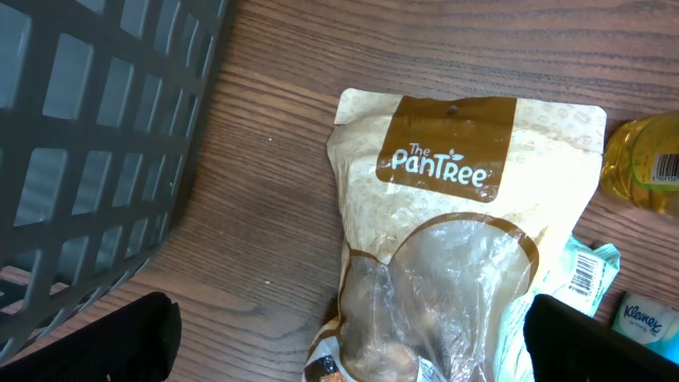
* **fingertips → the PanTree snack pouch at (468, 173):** 13cm
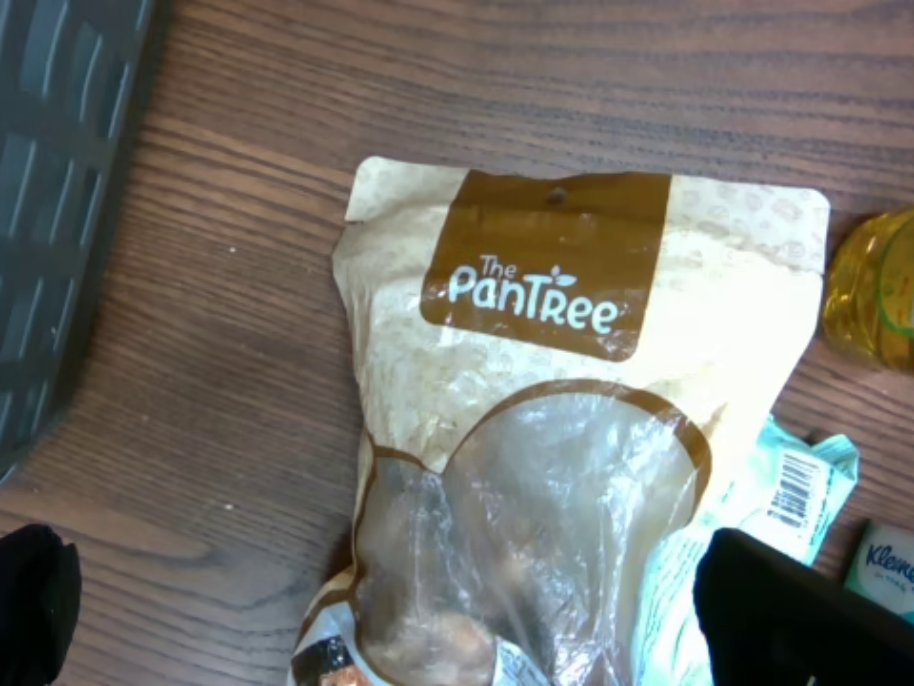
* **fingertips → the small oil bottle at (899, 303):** 21cm
